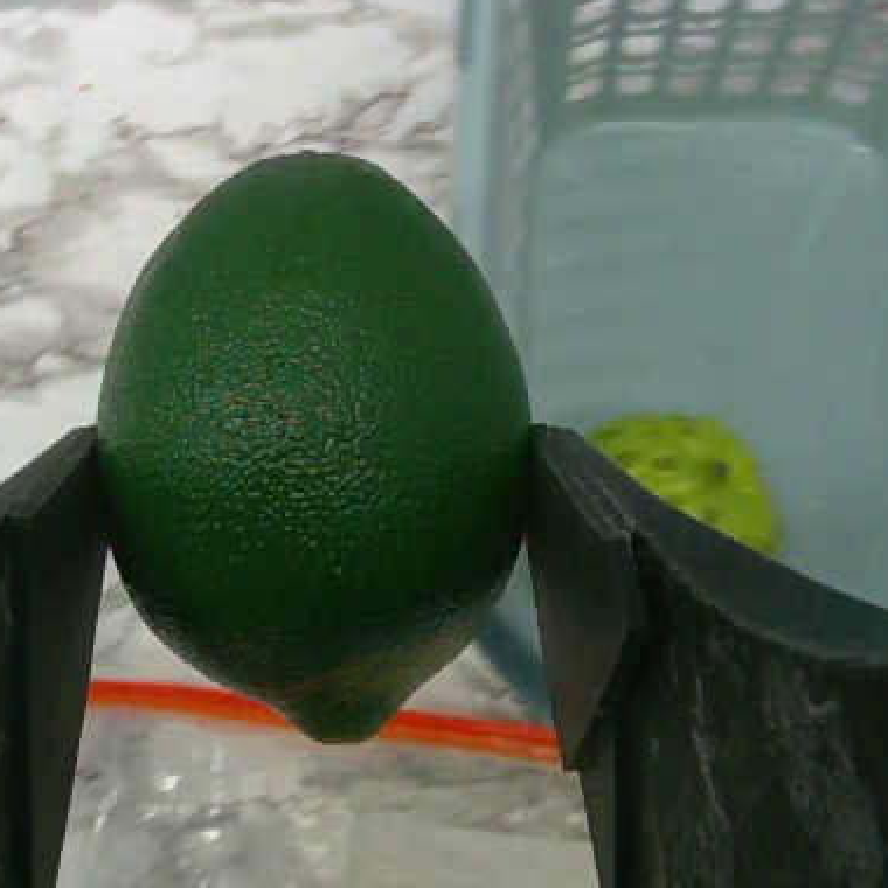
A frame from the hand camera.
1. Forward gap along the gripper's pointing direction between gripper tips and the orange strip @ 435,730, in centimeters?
1.9cm.
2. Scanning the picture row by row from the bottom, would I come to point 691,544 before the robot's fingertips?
Yes.
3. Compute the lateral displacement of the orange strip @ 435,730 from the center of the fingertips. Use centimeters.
3.3cm right.
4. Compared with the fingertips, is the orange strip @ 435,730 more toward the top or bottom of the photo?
Bottom.
